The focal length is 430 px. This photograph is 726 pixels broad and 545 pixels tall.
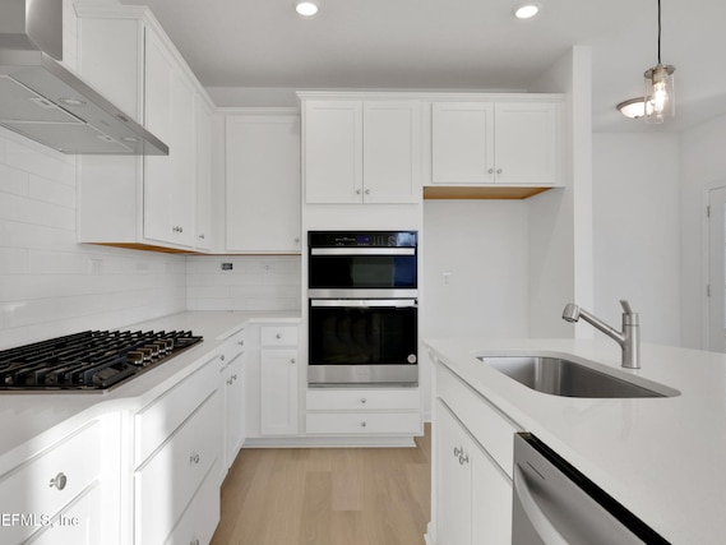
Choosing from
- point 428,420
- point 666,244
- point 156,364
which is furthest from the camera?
point 666,244

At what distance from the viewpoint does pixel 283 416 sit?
2.98m

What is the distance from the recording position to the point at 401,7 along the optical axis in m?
2.45

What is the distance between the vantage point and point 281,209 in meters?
3.22

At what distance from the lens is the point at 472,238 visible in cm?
370

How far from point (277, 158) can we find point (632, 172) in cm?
357

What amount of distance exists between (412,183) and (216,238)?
1.51 metres

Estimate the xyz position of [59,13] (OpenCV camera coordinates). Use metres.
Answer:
(-1.10, -0.94, 1.50)

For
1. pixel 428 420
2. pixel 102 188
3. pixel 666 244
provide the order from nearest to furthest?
pixel 102 188 < pixel 428 420 < pixel 666 244

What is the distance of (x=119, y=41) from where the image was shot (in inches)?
76.6

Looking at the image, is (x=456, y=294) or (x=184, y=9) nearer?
(x=184, y=9)

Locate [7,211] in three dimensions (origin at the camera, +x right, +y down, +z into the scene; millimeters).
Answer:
(-1337, -230, 1548)

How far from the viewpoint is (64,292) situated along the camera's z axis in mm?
1871

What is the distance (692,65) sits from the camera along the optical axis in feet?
10.5

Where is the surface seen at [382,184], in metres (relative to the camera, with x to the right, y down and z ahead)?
(0.13, -0.62, 3.02)

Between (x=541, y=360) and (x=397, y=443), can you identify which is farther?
(x=397, y=443)

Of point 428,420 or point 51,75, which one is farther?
point 428,420

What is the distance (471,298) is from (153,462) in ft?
9.56

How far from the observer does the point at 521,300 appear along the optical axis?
3701 mm

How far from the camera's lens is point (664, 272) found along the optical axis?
438 cm

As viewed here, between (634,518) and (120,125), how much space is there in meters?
1.76

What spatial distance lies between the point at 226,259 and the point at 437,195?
5.90 ft

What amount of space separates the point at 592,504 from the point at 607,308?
4.16 metres
